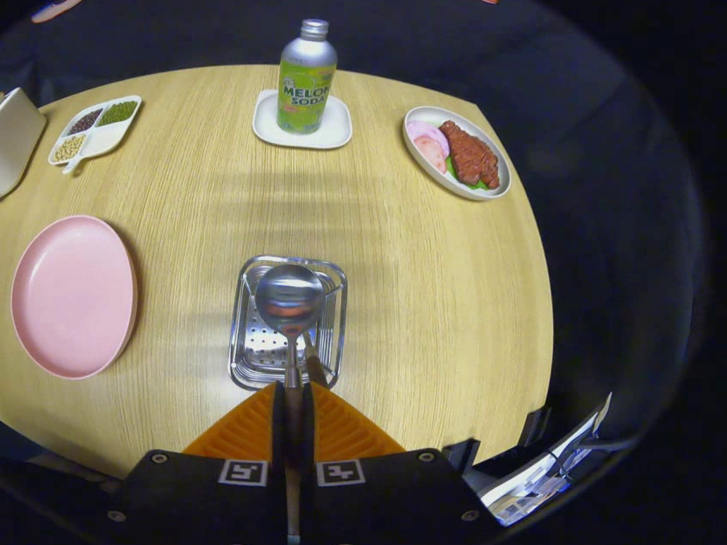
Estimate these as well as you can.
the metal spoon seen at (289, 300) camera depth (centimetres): 14.8
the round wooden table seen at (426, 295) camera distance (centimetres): 32.3
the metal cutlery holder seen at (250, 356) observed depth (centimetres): 24.5
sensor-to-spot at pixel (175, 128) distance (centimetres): 28.1
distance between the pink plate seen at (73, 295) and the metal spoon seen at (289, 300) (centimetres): 28.0
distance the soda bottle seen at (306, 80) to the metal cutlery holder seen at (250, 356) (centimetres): 33.0
